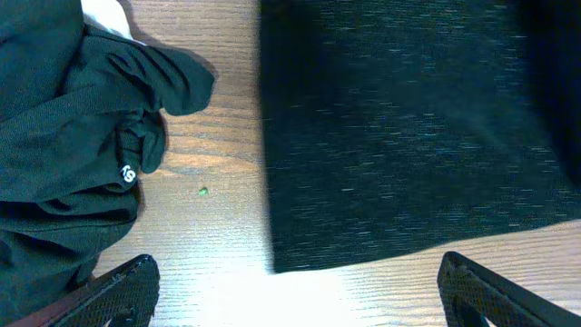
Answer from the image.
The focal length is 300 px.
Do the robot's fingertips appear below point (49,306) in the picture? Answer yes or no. No.
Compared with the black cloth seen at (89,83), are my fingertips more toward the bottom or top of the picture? Bottom.
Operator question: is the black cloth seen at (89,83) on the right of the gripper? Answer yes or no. No.
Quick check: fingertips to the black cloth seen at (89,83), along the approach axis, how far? 14.6 centimetres.
